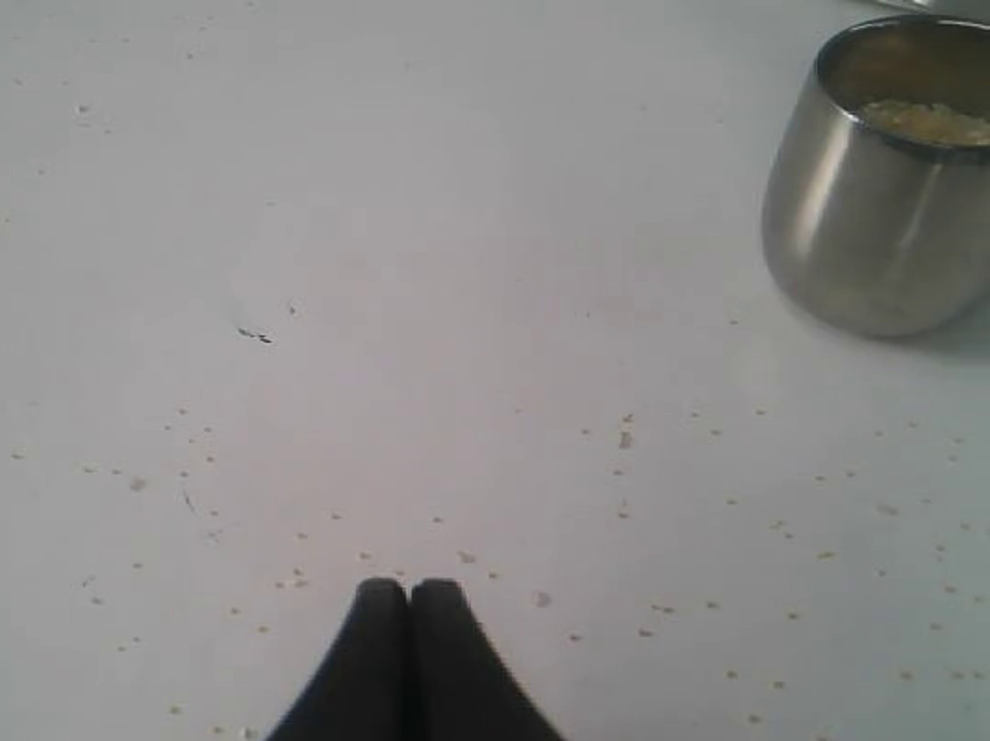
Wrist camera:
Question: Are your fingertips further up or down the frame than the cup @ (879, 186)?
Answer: Down.

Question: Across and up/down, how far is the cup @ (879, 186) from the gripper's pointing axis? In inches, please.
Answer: 5.0 in to the right / 1.6 in up.

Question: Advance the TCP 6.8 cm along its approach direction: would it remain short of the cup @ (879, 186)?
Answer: Yes.

